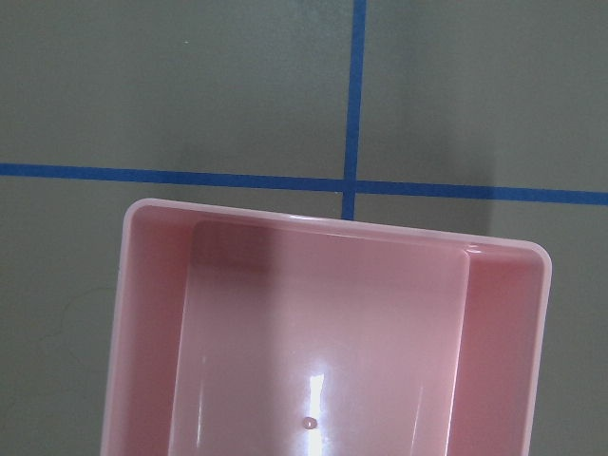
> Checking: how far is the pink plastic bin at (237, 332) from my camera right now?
roughly 351mm
